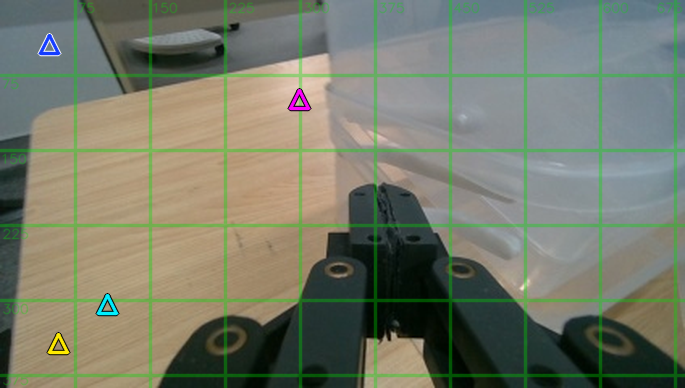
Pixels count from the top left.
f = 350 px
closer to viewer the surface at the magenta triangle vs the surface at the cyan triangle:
The surface at the cyan triangle.
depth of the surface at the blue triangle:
108.6 centimeters.
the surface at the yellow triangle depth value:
22.2 centimeters.
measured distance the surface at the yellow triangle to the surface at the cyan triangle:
3.2 centimeters.
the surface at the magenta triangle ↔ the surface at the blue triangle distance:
113.1 centimeters.
